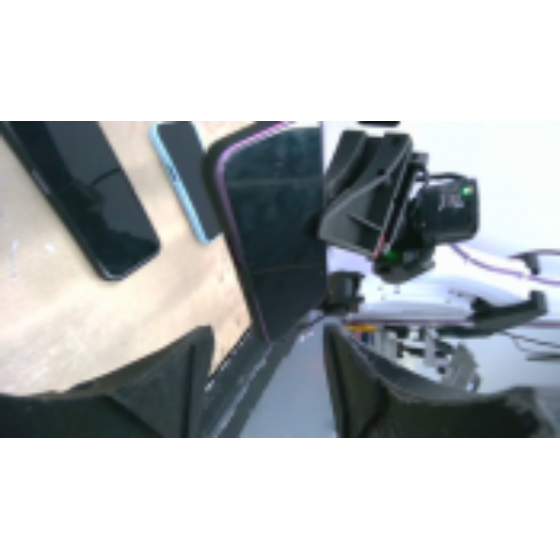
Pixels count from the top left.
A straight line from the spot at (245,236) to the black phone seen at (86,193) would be 0.189 m long.
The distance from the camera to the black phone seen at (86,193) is 0.246 m.
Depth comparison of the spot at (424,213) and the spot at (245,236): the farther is the spot at (424,213).
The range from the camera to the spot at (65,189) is 0.231 m.
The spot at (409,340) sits 1.456 m from the camera.
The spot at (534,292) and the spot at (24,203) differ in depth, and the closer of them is the spot at (24,203).
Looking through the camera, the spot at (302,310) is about 0.220 m away.
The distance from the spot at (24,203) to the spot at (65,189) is 0.029 m.
